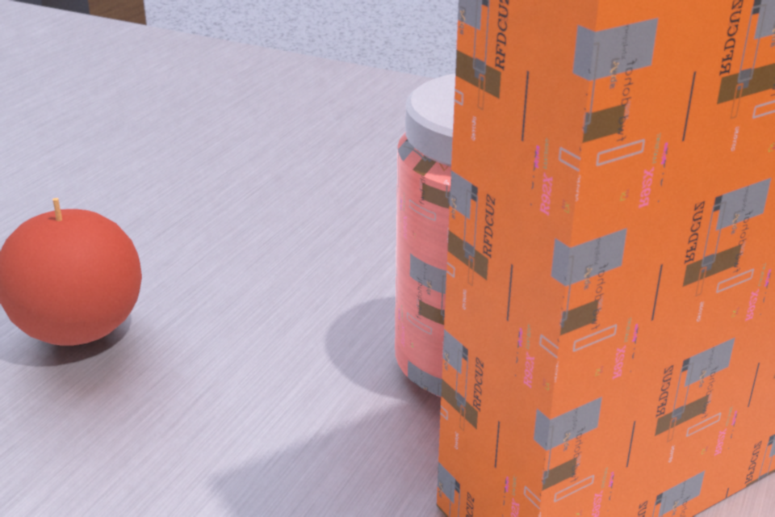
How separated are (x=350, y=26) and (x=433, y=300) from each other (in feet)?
9.676

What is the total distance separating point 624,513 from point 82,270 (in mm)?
241

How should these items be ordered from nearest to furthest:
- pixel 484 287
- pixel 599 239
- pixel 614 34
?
pixel 614 34 → pixel 599 239 → pixel 484 287

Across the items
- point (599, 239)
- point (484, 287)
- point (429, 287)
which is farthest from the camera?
point (429, 287)

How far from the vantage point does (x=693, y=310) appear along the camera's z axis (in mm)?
310

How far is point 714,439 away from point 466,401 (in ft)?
0.301

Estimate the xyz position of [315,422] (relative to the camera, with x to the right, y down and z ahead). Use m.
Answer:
(-0.030, 0.068, 0.416)

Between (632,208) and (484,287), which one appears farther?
(484,287)

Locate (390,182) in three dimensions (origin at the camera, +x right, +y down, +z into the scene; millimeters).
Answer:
(2, -46, 604)

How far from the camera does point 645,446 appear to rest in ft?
1.086

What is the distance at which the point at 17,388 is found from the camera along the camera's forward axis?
43.4cm

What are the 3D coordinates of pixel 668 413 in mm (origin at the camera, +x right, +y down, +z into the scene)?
(92, 50, 330)

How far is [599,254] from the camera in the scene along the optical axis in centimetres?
27.3

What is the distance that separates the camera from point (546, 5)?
0.247 m

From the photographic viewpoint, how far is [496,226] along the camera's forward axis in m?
0.292

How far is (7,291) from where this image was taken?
17.03 inches

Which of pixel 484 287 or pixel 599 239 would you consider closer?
pixel 599 239

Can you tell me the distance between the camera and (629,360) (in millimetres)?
304

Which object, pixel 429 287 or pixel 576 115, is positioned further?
pixel 429 287

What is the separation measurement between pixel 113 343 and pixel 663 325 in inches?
10.32

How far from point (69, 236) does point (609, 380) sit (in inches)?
9.66

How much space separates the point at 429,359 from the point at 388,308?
76 millimetres

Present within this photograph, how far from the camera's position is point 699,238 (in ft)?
0.968
